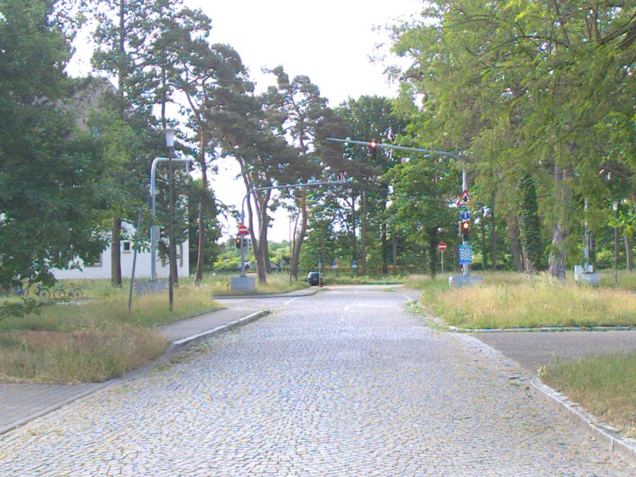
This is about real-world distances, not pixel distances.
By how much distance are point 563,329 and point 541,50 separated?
11004mm

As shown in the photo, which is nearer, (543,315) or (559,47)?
(559,47)

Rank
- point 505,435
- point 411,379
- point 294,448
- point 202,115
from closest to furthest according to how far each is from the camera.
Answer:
point 294,448
point 505,435
point 411,379
point 202,115

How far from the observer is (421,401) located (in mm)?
10879

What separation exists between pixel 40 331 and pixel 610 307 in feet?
47.7

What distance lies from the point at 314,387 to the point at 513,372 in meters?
3.74

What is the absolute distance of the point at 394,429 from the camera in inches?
353

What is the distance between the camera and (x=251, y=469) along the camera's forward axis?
24.2 ft

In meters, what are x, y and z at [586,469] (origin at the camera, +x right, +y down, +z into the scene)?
(2.11, 1.73, 7.21)

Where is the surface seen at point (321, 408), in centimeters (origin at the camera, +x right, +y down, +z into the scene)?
(5, 180, 1035)

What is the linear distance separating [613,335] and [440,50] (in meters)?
10.2

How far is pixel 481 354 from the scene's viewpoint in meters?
17.6

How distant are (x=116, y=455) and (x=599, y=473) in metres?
4.04

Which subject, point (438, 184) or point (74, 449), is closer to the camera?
point (74, 449)

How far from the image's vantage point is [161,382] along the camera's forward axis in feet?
45.7

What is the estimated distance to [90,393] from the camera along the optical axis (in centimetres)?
1315

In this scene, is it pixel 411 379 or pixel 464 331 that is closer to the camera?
pixel 411 379

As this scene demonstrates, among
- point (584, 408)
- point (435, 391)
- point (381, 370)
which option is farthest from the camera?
point (381, 370)

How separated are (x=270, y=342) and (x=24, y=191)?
6226 mm

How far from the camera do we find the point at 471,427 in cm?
909

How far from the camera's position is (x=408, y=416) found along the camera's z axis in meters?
9.80

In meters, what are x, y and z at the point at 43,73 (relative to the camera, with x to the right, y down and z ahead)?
(-4.81, -2.76, 16.97)

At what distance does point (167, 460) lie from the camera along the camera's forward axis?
7.93m
